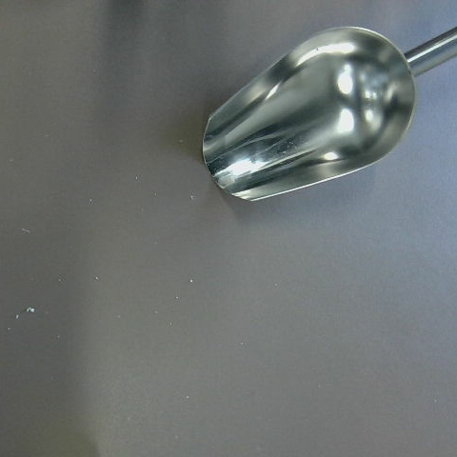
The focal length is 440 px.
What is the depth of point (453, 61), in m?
0.346
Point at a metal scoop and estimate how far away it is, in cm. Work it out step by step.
Pixel: (311, 109)
Edge pixels: (307, 39), (383, 156)
Span in the image = √((383 - 307)² + (156 - 39)²) = 140 px
Actual span ≈ 9.6 cm
Distance = focal length · actual span / span in the image = 440 · 9.6 / 140 = 30.2 cm
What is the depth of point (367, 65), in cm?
30.5
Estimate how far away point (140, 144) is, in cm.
32.3
